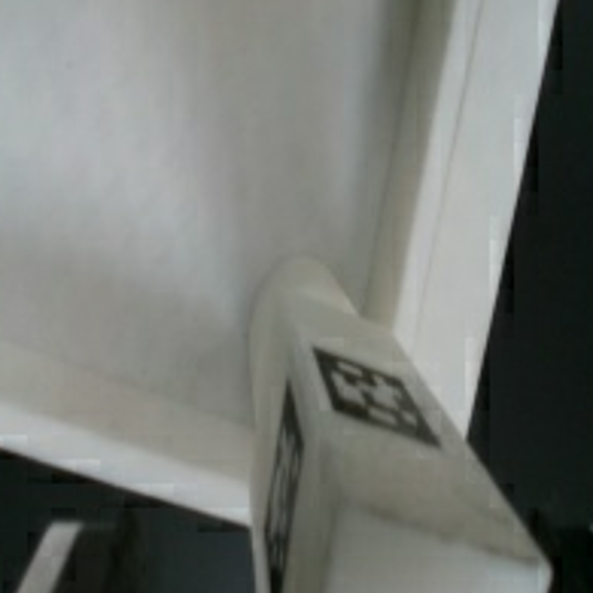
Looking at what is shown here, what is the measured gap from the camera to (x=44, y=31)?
0.133m

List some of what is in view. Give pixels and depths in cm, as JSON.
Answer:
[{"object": "leg", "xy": [375, 430], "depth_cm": 7.8}]

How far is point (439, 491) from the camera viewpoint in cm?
7.0

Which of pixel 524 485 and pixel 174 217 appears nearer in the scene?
pixel 174 217

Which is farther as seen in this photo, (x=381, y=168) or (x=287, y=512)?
(x=381, y=168)

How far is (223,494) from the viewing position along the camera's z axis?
5.14 inches

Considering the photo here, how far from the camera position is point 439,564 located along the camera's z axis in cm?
6.1

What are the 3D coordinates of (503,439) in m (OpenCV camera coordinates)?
(0.075, 0.029, 0.175)

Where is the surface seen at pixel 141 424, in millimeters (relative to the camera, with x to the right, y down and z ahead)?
(-44, 20, 135)

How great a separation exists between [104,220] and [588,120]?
158 millimetres

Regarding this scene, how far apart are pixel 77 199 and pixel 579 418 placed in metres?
0.178

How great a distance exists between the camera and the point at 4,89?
13.3cm

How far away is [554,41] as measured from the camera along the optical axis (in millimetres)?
158

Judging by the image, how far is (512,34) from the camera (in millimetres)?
127

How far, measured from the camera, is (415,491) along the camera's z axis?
6.7 centimetres

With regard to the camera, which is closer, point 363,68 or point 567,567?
point 567,567

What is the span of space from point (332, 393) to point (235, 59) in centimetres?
8.0

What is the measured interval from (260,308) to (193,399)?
0.028 metres
